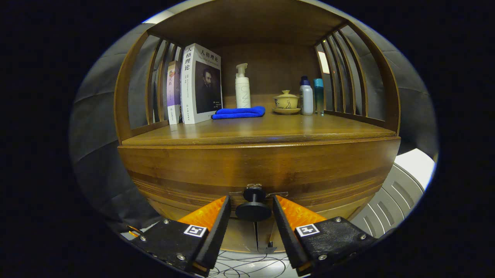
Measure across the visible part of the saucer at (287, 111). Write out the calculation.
Physical size: about 7.5 cm
Edges: (273, 111), (299, 111)
Size in pixels = 299 - 273 = 26 px
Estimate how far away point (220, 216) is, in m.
0.09
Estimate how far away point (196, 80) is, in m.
0.26
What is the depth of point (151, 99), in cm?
23.3
